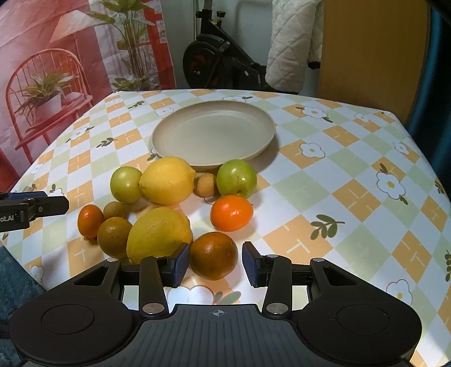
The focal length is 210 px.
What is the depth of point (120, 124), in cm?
43.0
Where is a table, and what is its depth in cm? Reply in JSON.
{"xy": [352, 175], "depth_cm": 26.0}
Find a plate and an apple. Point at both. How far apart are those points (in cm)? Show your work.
Plate: at (213, 133), depth ≈ 34.7 cm
Apple: at (237, 177), depth ≈ 22.7 cm
Offset in the image plane ≈ 9.2 cm
Depth offset = 34.7 - 22.7 = 12.0 cm
Total distance = √(offset in the image plane² + depth offset²) = √(9.2² + 12.0²) = 15.1 cm
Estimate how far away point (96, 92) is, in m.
0.840
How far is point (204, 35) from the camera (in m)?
1.025
